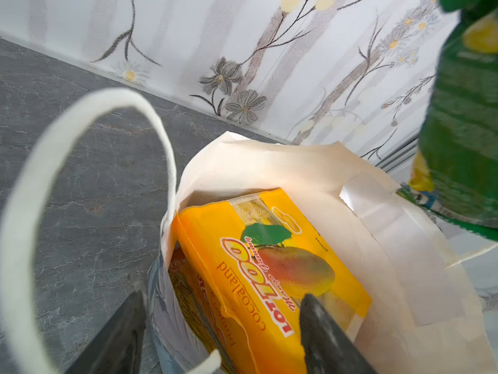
The left-right offset of the packet at (258, 257) with respect to the end effector is 3 centimeters to the right.
Looking down the gripper's axis, the fingertips are behind the packet at (258, 257) by 7 centimeters.
